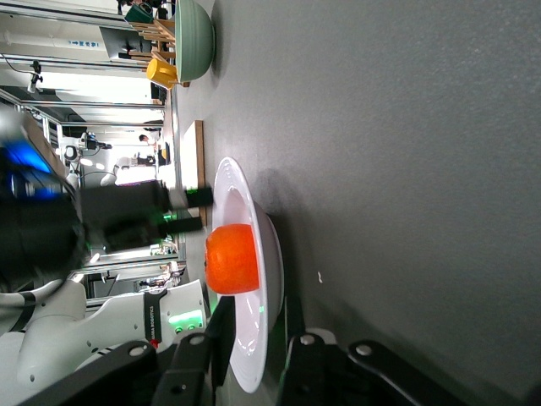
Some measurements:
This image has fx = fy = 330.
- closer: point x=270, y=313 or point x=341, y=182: point x=341, y=182
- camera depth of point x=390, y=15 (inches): 5.7
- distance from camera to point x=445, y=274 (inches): 4.9
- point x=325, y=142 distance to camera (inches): 8.1
